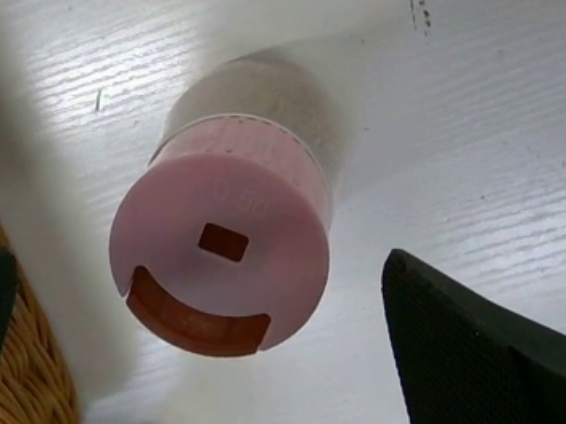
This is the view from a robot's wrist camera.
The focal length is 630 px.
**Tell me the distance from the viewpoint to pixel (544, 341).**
95 mm

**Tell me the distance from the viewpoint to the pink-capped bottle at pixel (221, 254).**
130 mm

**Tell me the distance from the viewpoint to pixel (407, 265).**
134 mm

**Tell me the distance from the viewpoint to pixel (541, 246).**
239 mm

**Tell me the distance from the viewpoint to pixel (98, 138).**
233 mm

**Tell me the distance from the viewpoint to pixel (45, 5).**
217 mm

